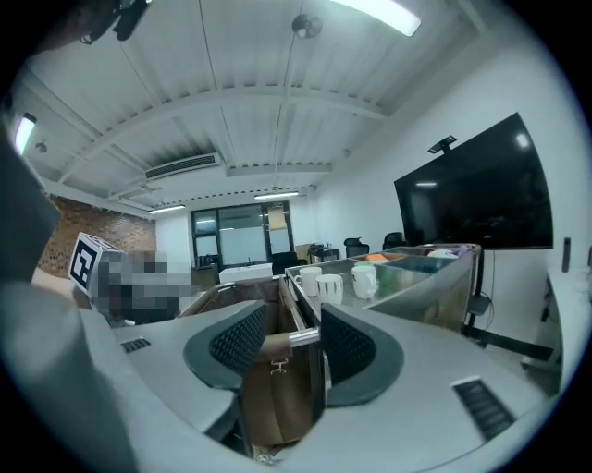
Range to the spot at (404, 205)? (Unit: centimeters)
It's 113.8 centimeters away.
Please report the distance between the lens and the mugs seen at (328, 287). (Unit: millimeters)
It's 350 millimeters away.
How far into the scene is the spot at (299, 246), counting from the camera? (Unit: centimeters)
That's 442.0 centimeters.
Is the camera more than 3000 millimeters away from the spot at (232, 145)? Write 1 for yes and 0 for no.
0
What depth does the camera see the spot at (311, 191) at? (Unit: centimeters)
About 451.2 centimeters.
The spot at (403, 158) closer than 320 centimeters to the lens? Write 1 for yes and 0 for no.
1
